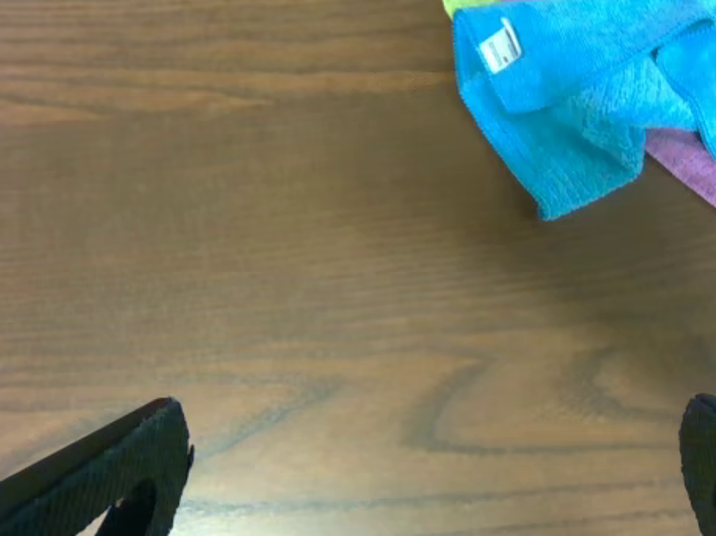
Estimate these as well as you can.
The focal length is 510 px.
Could you tell me how far to the left or right the cloth near column 708, row 51 is from the fingers? (Unit: metres) Roughly is fine. right: 0.18
Gripper vs the cloth near column 708, row 51 in the camera picture: move up or move down to point straight at it? up
